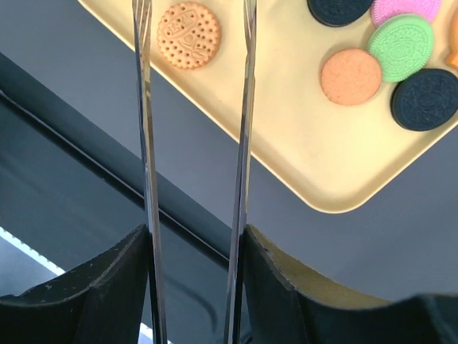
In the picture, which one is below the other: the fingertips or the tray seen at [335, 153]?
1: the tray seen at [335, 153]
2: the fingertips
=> 2
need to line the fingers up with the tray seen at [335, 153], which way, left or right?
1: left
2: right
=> 2
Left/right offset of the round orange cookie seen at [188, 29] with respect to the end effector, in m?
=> 0.007 m left
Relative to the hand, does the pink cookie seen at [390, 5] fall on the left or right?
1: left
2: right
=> 2
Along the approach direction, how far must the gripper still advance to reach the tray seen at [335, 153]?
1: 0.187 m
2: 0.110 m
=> 2
